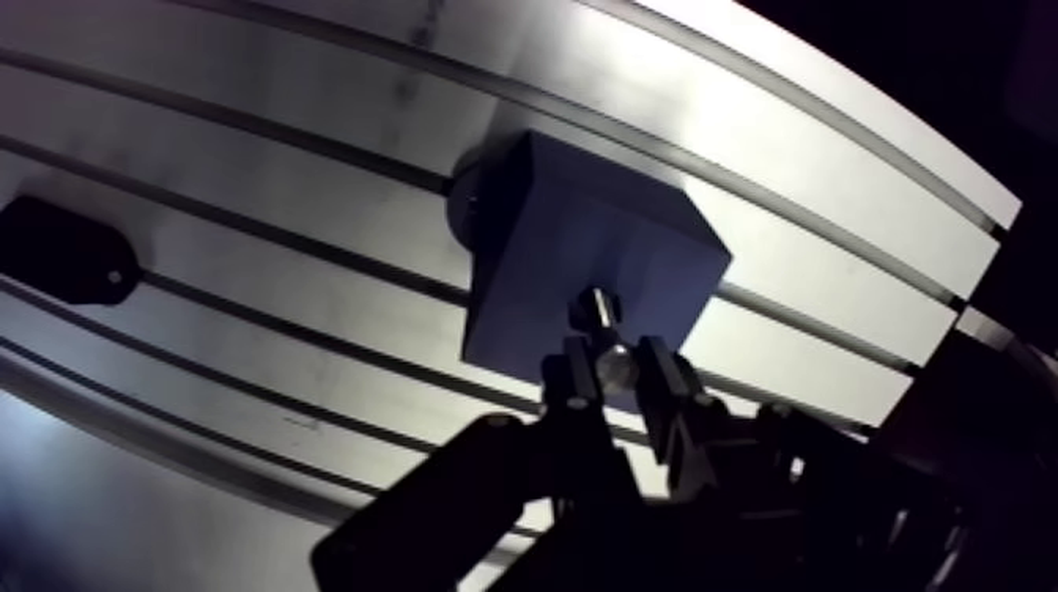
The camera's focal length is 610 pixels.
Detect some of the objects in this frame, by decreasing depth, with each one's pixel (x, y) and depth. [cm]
1. black plastic part: [70, 257]; 26.1 cm
2. black plastic part: [462, 189]; 25.1 cm
3. black plastic part: [583, 312]; 20.4 cm
4. blue box: [553, 221]; 19.3 cm

